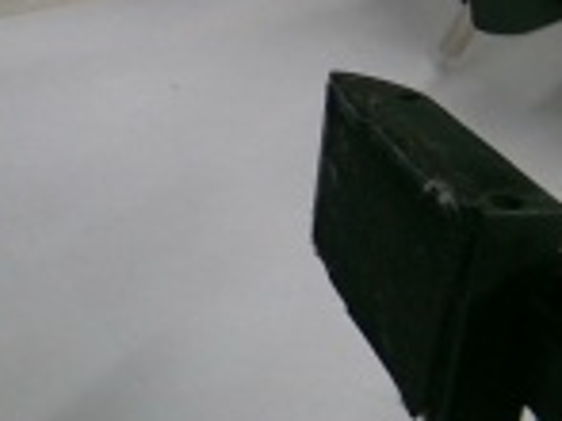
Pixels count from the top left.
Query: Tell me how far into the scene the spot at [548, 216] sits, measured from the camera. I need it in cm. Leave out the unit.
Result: 7.9
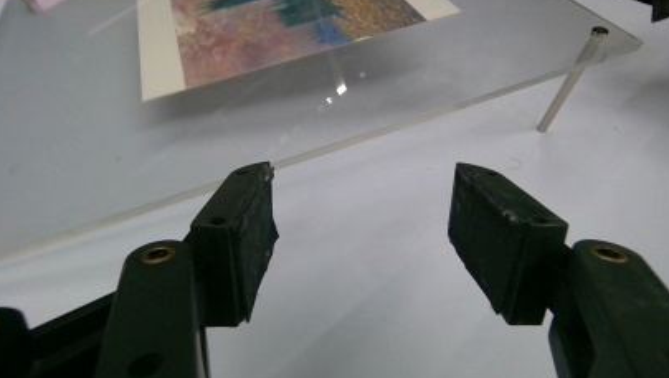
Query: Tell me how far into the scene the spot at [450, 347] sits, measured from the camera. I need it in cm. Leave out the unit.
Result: 13.8
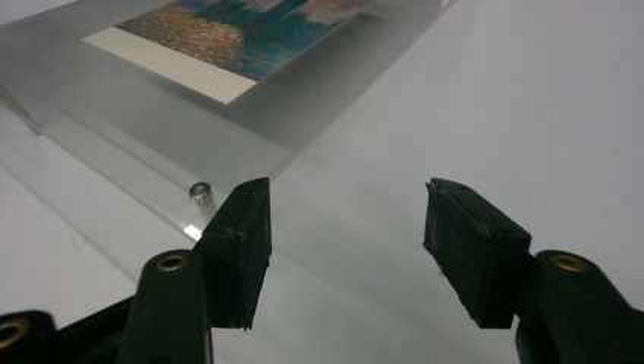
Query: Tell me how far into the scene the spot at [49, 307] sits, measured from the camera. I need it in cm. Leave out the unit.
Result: 17.4
